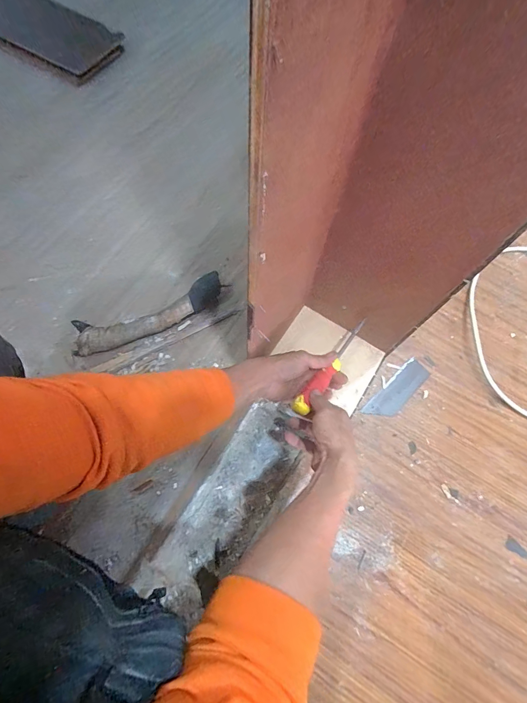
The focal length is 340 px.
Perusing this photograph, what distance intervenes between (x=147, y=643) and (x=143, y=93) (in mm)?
1186

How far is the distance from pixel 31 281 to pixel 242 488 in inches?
24.11

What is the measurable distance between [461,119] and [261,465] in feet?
1.910

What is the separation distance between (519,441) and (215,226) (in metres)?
0.765

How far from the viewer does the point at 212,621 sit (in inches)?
11.15

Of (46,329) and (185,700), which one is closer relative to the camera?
(185,700)

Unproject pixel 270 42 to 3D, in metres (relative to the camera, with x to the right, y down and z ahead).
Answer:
(0.003, -0.132, 0.147)

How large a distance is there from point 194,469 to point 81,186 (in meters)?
0.701

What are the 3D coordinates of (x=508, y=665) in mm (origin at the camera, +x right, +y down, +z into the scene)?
(373, 479, 525)

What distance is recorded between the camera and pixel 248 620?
276 mm

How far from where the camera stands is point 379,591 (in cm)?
55.2

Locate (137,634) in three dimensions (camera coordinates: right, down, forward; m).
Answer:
(-0.094, 0.212, 0.257)

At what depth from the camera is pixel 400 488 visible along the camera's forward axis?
61.0 cm

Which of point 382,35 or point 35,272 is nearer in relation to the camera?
point 382,35

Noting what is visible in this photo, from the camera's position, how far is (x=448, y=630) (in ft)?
1.762

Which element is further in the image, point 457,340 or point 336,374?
point 457,340

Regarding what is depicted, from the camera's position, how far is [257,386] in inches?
19.32

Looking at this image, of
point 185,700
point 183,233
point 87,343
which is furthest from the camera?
point 183,233

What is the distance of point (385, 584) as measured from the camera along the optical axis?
55.7cm

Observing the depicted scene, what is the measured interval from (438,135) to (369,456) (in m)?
0.502

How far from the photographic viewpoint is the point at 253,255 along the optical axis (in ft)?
0.920

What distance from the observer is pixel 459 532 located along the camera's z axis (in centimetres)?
59.0

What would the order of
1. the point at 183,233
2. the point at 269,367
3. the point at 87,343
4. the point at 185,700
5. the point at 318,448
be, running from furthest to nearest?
1. the point at 183,233
2. the point at 87,343
3. the point at 269,367
4. the point at 318,448
5. the point at 185,700
